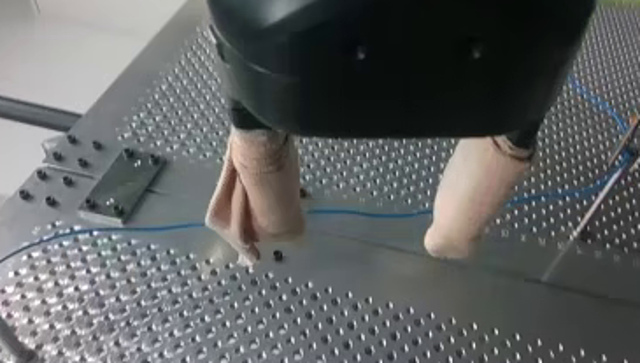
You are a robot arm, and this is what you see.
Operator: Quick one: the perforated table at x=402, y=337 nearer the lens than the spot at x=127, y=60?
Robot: Yes
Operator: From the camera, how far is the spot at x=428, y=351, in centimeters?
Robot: 46.6 centimeters or so.
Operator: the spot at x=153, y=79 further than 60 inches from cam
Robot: No
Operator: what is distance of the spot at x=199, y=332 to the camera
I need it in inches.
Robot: It's about 18.4 inches away.
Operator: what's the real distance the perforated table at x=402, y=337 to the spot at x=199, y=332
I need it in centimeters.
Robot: I get 17.9 centimeters.
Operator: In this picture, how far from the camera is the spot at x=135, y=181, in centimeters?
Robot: 58.0 centimeters or so.
